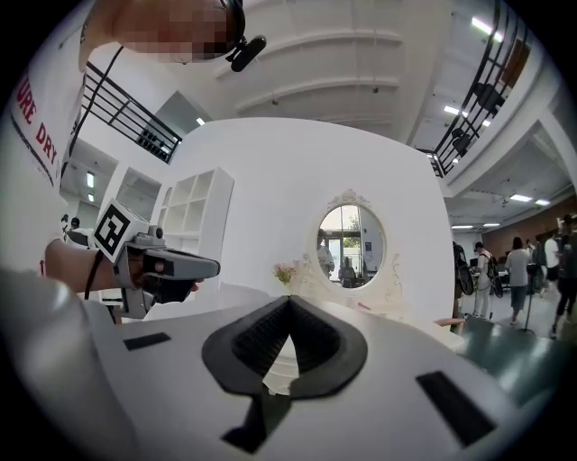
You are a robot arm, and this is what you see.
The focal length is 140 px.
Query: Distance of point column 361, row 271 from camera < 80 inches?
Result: yes
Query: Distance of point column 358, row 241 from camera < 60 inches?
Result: yes
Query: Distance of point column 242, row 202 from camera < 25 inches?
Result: no
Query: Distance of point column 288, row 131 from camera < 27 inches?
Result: no
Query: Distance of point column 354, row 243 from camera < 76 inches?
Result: yes
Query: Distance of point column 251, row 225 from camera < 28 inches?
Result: no
